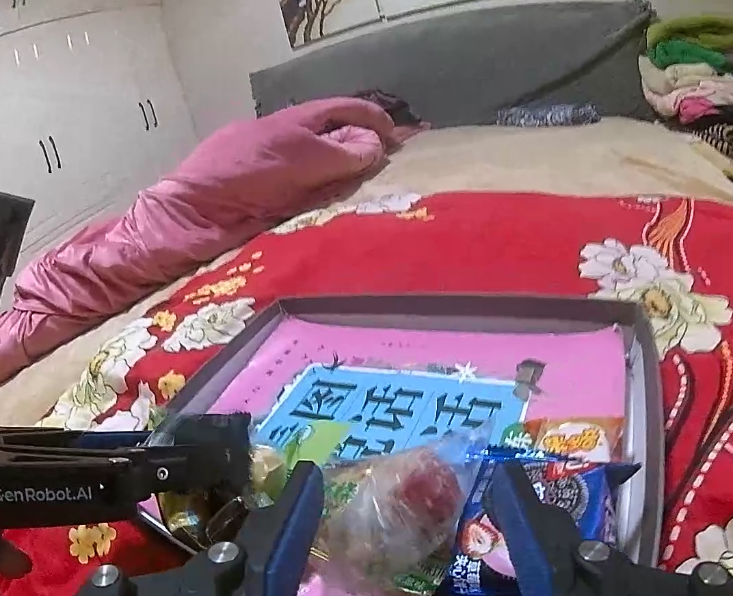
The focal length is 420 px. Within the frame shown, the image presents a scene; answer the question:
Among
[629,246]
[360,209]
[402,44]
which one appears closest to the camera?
[629,246]

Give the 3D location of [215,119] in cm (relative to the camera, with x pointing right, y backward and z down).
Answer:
(-107.3, -263.3, -127.5)

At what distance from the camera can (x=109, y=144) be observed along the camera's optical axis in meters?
2.144

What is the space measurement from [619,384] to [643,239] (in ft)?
0.849

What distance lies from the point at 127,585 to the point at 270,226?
0.857m

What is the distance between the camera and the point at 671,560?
4.51 inches

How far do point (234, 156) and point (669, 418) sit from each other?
0.826 m

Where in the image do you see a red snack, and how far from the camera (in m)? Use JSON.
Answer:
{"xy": [410, 513], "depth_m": 0.125}

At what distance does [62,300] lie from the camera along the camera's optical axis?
660 millimetres

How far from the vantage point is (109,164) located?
2.150m

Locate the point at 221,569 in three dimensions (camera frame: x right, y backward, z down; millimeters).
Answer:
(-30, -66, 52)

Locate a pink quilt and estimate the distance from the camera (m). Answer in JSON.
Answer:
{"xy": [212, 205], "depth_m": 0.772}

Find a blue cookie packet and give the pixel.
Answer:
(561, 499)

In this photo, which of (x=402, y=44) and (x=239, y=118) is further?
(x=239, y=118)

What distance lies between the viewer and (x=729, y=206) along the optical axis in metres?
0.401

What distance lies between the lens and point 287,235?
2.093 feet

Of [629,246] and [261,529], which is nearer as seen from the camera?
[261,529]

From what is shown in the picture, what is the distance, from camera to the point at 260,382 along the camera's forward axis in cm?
31.5

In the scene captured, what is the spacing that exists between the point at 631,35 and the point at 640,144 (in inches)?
40.98

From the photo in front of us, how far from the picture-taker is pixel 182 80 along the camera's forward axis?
2583 mm
